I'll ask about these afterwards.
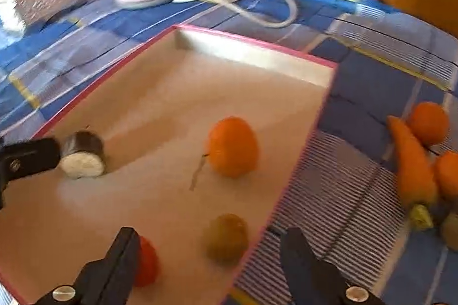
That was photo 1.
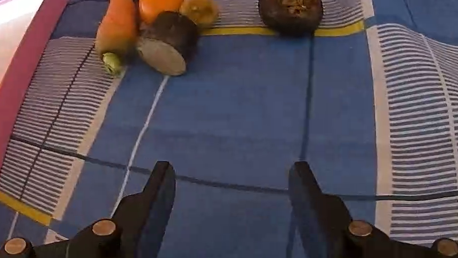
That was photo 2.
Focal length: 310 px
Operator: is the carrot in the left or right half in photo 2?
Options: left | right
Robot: left
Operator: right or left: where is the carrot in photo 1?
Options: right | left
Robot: right
